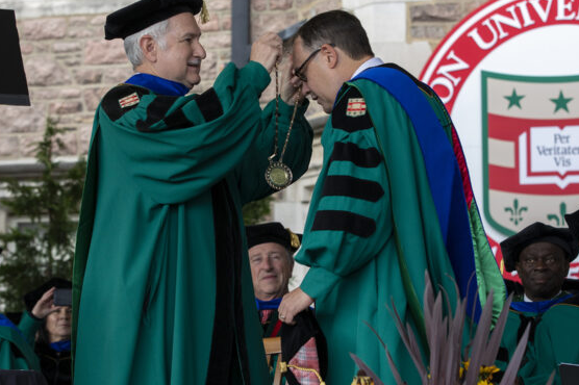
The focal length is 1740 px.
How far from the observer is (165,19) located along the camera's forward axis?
5.96 meters

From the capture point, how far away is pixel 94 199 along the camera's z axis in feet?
18.7

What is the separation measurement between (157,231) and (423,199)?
94 cm

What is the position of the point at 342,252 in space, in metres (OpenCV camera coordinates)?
(0.17, 0.19, 5.60)

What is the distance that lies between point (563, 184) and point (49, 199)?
378cm

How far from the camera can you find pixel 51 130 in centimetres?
1358

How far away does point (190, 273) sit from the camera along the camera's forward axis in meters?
5.50

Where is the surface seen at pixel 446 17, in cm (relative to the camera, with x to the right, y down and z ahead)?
(117, -131, 1300)

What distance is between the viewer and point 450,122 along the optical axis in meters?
6.23

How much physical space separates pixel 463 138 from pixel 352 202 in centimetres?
698

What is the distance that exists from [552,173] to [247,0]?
3.43 m

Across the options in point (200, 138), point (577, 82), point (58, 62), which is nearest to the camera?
point (200, 138)

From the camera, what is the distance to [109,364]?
5376 millimetres

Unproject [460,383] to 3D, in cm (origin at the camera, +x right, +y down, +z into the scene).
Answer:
(38, 43, 391)

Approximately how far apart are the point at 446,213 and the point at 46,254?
7.23m

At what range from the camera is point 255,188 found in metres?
6.31

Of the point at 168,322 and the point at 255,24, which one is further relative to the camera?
the point at 255,24

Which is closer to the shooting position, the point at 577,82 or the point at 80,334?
the point at 80,334

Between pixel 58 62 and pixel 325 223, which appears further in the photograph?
pixel 58 62

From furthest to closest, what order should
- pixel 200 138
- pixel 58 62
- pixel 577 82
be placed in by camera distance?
pixel 58 62
pixel 577 82
pixel 200 138

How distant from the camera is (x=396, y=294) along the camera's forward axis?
5.73 metres

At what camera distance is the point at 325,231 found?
18.4 ft

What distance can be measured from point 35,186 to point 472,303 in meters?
7.82
